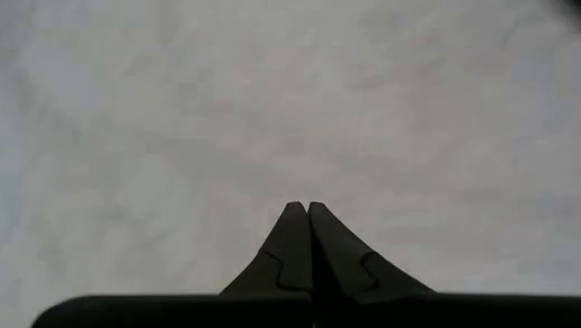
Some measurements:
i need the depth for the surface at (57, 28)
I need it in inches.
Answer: 8.4 in
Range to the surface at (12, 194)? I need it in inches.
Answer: 7.5 in
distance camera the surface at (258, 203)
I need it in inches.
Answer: 7.7 in
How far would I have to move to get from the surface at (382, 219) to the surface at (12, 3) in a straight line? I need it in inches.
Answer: 10.3 in
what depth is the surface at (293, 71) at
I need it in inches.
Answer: 8.4 in
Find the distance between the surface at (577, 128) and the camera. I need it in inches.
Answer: 8.4 in
